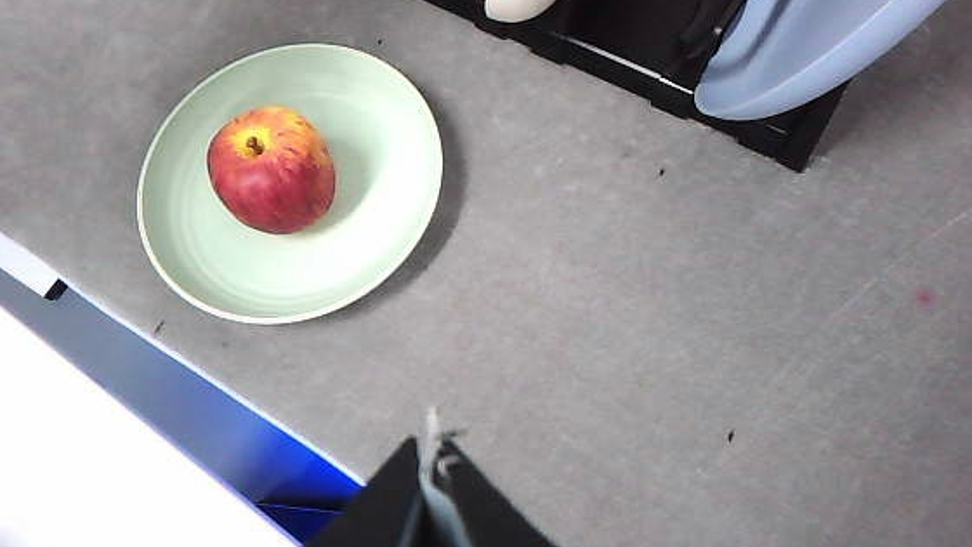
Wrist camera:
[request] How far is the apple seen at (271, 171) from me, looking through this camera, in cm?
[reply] About 44.6 centimetres from the camera.
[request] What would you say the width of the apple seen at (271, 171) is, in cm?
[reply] Approximately 6.8 centimetres.
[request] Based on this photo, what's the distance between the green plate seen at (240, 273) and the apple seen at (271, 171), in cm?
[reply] Just about 8.2 centimetres.
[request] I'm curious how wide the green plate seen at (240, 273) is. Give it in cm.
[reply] About 19.8 centimetres across.
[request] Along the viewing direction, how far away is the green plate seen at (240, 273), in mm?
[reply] Depth: 497 millimetres.
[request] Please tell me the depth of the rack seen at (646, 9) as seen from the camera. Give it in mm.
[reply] It's roughly 520 millimetres from the lens.
